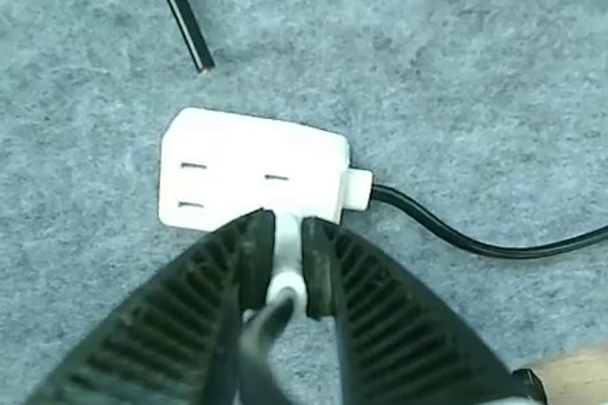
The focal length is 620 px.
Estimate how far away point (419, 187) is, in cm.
18.1
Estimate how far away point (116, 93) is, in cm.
17.5
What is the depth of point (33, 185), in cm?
18.7
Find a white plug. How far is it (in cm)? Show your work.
Pixel: (230, 165)
Endpoints: (160, 164), (370, 192)
Apparent size = √((370 − 160)² + (192 − 164)²) = 212 px
True size ≈ 5.7 cm
Depth = focal length × true size ÷ apparent size = 620 × 5.7 ÷ 212 = 16.7 cm
